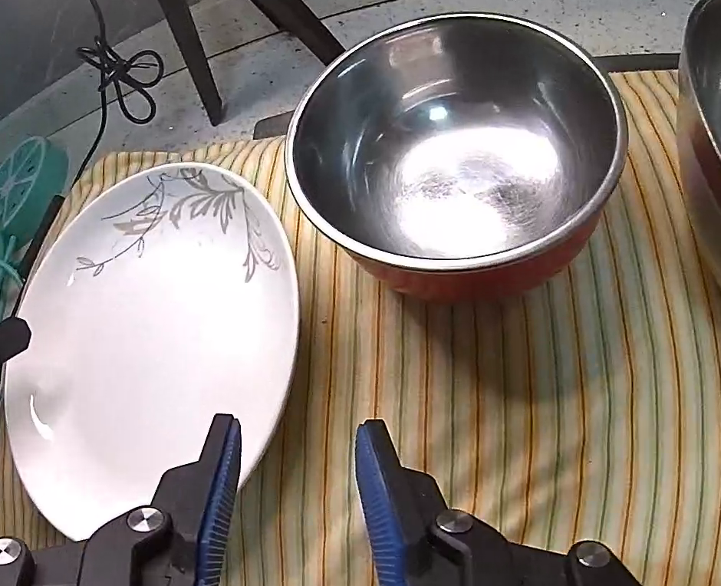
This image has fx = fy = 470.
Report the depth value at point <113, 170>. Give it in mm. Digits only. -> 279
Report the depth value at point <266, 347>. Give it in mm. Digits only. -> 185
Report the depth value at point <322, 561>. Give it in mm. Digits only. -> 151
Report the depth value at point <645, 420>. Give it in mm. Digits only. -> 136
